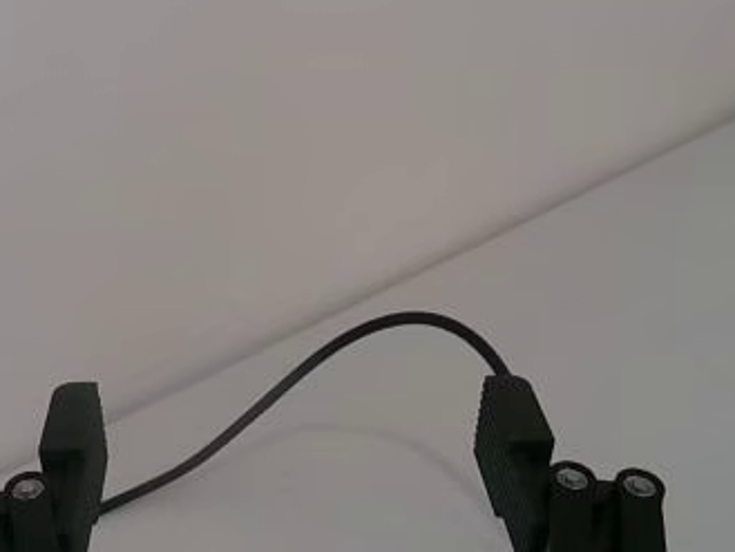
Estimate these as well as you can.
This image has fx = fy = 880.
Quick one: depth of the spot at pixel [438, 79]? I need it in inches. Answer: 19.3 inches
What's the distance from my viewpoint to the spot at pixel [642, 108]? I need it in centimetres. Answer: 60.4 centimetres
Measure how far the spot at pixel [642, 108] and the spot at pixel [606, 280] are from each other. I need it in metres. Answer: 0.152 metres
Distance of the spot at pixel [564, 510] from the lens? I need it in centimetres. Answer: 15.3 centimetres
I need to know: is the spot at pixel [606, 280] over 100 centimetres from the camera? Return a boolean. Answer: false
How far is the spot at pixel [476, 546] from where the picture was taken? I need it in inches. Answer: 13.5 inches
